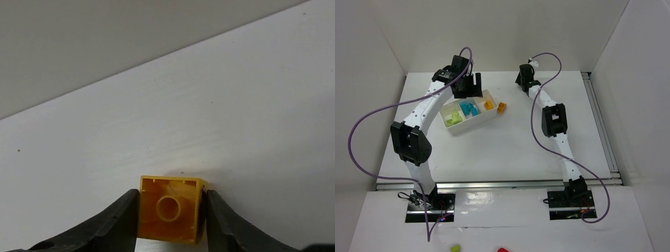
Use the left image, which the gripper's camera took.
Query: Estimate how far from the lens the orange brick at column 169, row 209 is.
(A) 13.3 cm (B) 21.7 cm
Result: A
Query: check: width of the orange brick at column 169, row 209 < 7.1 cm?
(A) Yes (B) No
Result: A
